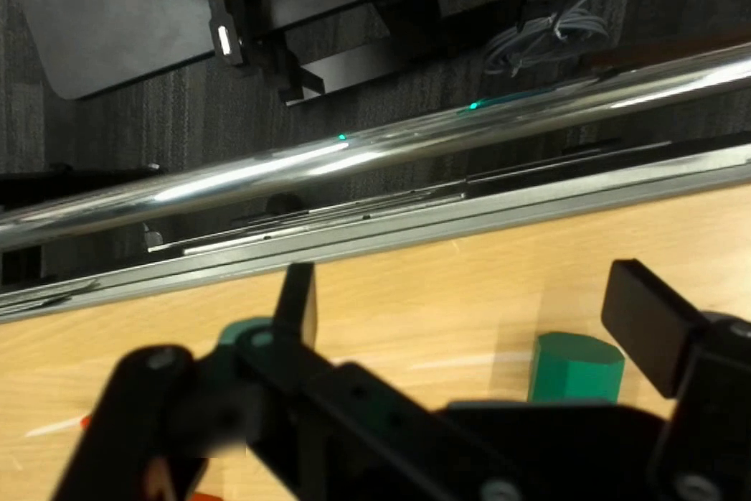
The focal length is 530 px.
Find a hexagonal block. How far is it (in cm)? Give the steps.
Pixel: (577, 370)
Opposite edges: (532, 365), (622, 375)
Size in pixels = √((622 - 532)² + (375 - 365)²) = 91 px
Real size ≈ 3.9 cm
Depth = focal length × real size / size in pixels = 530 × 3.9 / 91 = 22.7 cm
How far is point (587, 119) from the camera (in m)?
0.244
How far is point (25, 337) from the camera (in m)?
0.331
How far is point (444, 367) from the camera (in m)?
0.278
